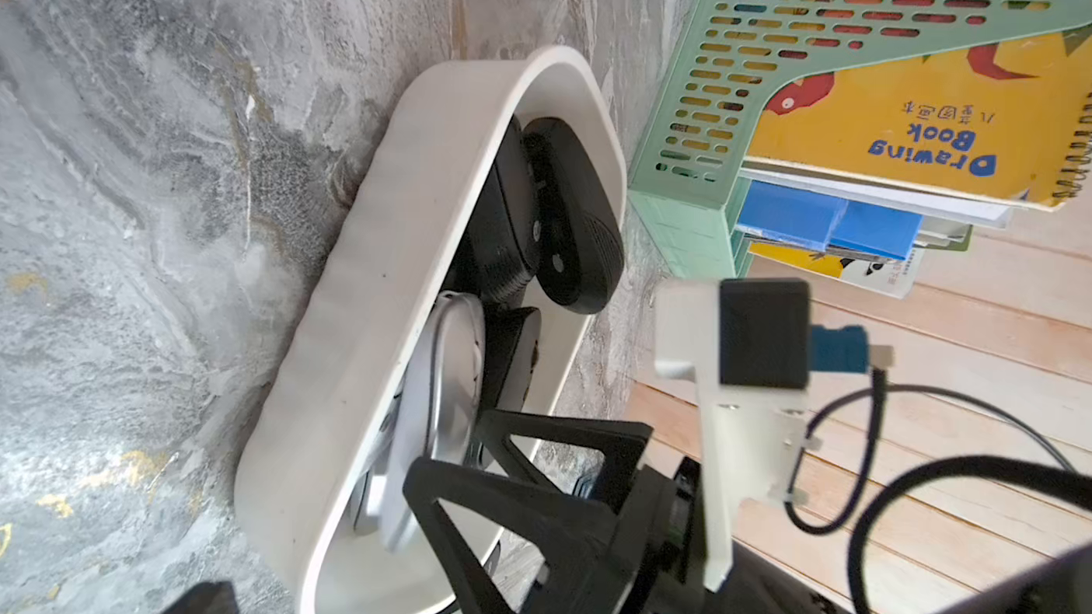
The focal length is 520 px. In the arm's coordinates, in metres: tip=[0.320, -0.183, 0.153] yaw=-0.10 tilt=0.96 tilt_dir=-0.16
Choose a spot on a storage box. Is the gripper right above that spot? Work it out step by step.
Storage box: pixel (364, 326)
Spot straight below the gripper: (121, 339)
Gap right in the image ≈ 0.056 m
Gap up in the image ≈ -0.007 m (as if seen from straight overhead; perspective puts the point's pixel above the landing spot)
Image right, in the arm's axes = (cos(yaw), sin(yaw)) = (cos(-0.10), sin(-0.10)) = (0.995, -0.100)
Image up, in the arm's axes = (-sin(yaw), cos(yaw)) = (0.100, 0.995)
Move = gap right × image right + gap up × image up = 0.056 × (0.995, -0.100) + (-0.007) × (0.100, 0.995) = (0.055, -0.013) m
Target = tip + move = (0.320, -0.183) + (0.055, -0.013) = (0.375, -0.196) m
Length of the move = √(0.055² + (-0.013)²) = 0.057 m
Lined up (within 0.02 m)? 0.057 ≥ 0.02, so no
